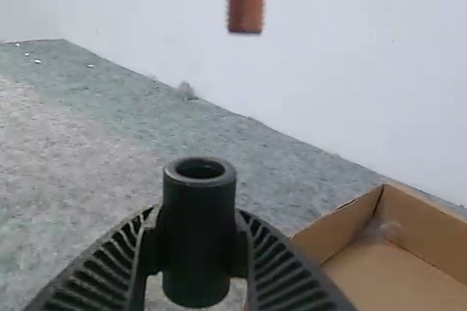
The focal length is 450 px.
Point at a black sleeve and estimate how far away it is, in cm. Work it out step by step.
Location: (197, 228)
Edge pixels: (195, 156), (197, 307)
Size in pixels = sqrt((197 - 195)^2 + (307 - 156)^2) = 151 px
Real size ≈ 4.0 cm
Depth = focal length * real size / size in pixels = 450 * 4.0 / 151 = 11.9 cm
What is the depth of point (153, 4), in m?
0.581
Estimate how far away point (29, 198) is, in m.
0.317
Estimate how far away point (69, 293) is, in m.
0.086
